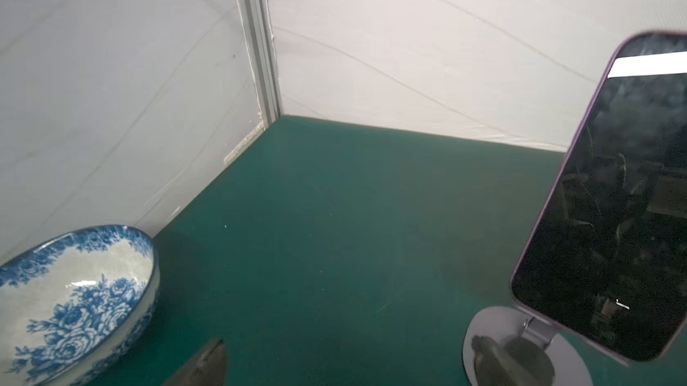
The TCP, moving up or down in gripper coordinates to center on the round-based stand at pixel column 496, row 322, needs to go 9.1cm down.
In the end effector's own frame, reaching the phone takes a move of 14.0cm right, 1.1cm up and 4.9cm forward.
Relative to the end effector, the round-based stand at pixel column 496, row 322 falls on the right.
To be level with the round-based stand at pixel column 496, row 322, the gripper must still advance 9.1cm.
